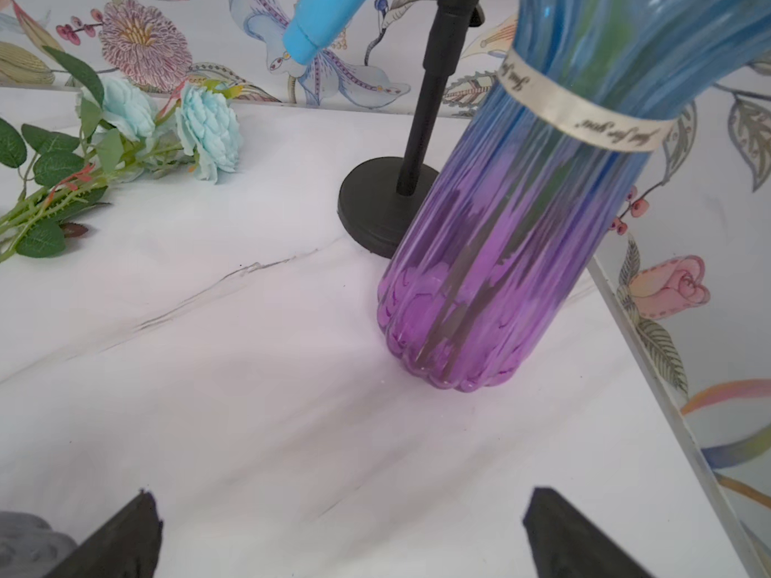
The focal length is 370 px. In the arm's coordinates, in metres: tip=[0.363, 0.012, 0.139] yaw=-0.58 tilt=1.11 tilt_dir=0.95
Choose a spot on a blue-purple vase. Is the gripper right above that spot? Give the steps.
Blue-purple vase: at (513, 247)
Spot straight below the gripper: (319, 565)
Error right in the picture ≈ 0.079 m
Error up in the picture ≈ 0.109 m
Picture right, in the arm's axes = (cos(yaw), sin(yaw)) = (cos(-0.58), sin(-0.58)) = (0.836, -0.548)
Picture up, in the arm's axes = (-sin(yaw), cos(yaw)) = (0.548, 0.836)
Move = error right · picture right + error up · picture up = 0.079 · (0.836, -0.548) + 0.109 · (0.548, 0.836) = (0.126, 0.048) m
Goal = tip + move = (0.363, 0.012) + (0.126, 0.048) = (0.489, 0.060) m
Distance to move = √(0.126² + 0.048²) = 0.135 m
Lined up (within 0.02 m)? 0.135 ≥ 0.02, so no
